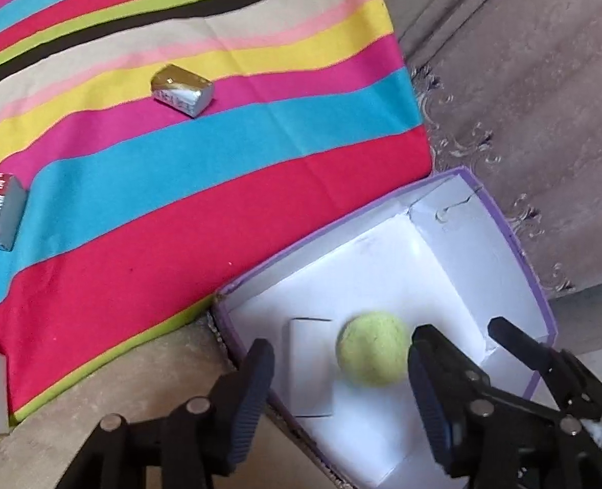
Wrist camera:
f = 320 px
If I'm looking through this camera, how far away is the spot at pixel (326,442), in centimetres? ~24.4 cm
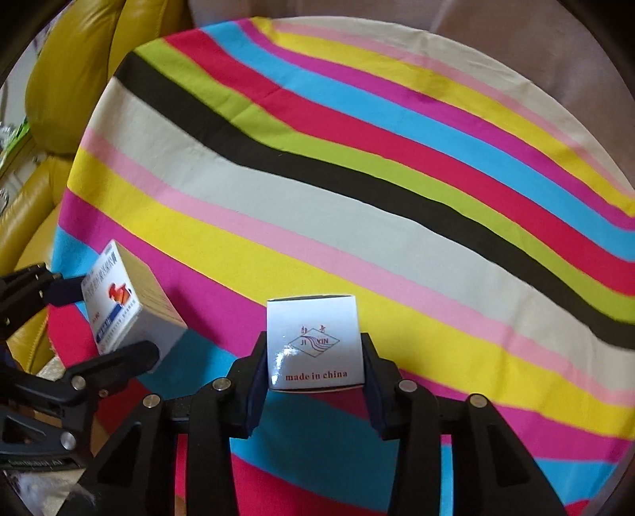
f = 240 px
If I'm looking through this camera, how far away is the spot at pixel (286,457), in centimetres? ~12.5 cm
